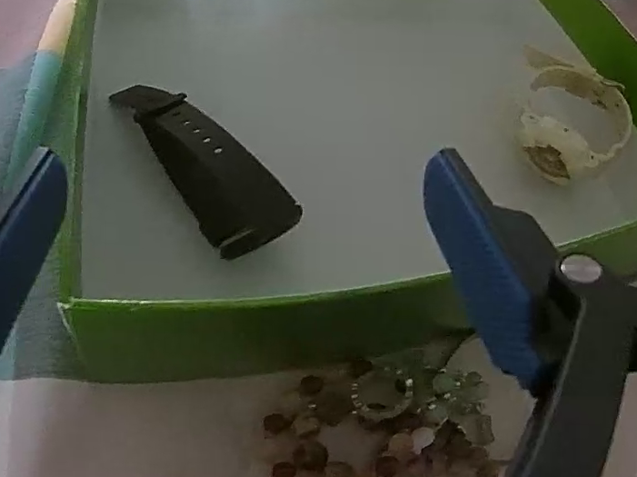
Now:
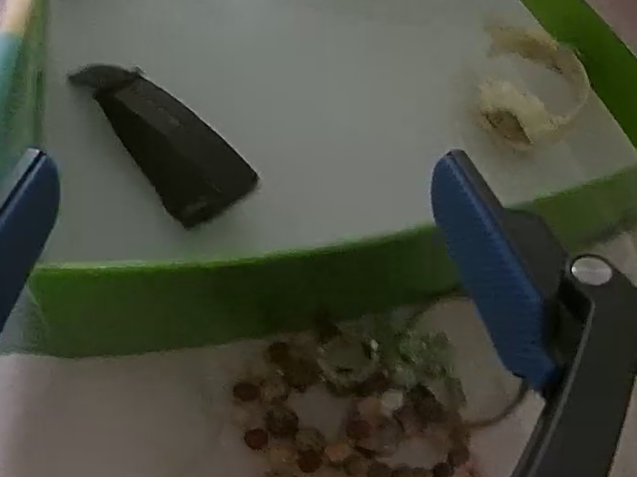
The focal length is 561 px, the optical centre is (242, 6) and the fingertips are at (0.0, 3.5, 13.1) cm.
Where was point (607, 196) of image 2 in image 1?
out of view
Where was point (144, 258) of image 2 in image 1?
[181, 290]
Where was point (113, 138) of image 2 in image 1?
[154, 163]
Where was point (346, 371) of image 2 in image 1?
[379, 408]
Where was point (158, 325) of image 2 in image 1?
[191, 355]
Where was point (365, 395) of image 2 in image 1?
[396, 431]
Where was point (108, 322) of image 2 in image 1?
[141, 350]
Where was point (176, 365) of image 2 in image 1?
[208, 395]
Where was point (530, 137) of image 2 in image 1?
[571, 173]
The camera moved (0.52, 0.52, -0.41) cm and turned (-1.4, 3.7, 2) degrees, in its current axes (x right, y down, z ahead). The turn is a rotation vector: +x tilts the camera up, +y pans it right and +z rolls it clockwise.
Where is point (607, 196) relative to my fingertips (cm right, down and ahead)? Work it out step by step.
In image 1: out of view, so can't triangulate
Depth: about 18.0 cm
Right of the camera: about 14.6 cm
Down from the camera: about 7.6 cm
From the fingertips = (right, down, depth) - fingertips = (14.6, 7.6, 18.0) - (0.0, 3.5, 13.1) = (14.6, 4.1, 4.9) cm
Between the fingers? no
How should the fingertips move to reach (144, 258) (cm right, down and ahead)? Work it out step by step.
In image 1: (181, 290)
Lens distortion: too large to triangulate
Depth: about 19.4 cm
Right of the camera: about -3.7 cm
Down from the camera: about 9.5 cm
From the fingertips = (right, down, depth) - fingertips = (-3.7, 9.5, 19.4) - (0.0, 3.5, 13.1) = (-3.7, 6.0, 6.3) cm
Between the fingers? no
